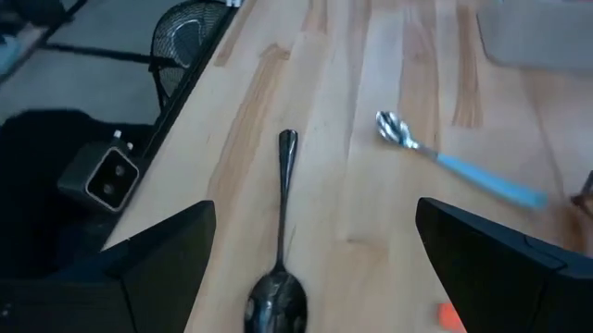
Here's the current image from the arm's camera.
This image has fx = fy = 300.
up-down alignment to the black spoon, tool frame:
0.105 m down.
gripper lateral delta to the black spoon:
0.023 m to the left.
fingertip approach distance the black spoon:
0.062 m.
